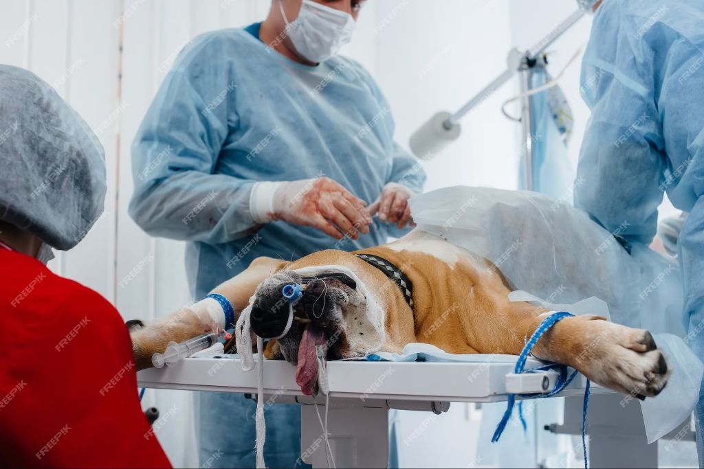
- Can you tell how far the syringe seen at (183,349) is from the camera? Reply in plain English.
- About 1.58m.
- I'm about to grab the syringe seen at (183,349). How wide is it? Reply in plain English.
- I'd say 0.02m.
